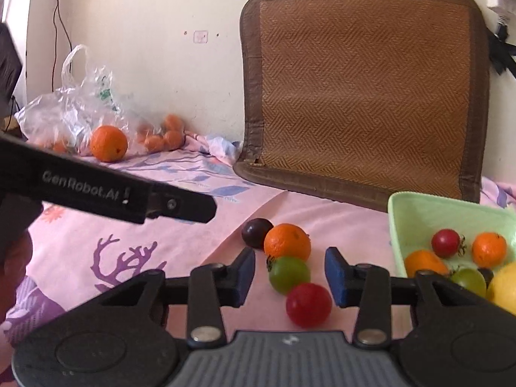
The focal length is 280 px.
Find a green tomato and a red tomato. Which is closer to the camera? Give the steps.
Green tomato: at (290, 272), depth ~ 18.8 cm
Red tomato: at (446, 240), depth ~ 23.1 cm
Comparison: 18.8 < 23.1
Closer to the camera: green tomato
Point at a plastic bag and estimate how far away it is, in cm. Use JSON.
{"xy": [61, 121], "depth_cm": 42.6}
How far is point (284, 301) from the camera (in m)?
0.187
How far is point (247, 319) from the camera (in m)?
0.170
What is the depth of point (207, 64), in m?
0.470
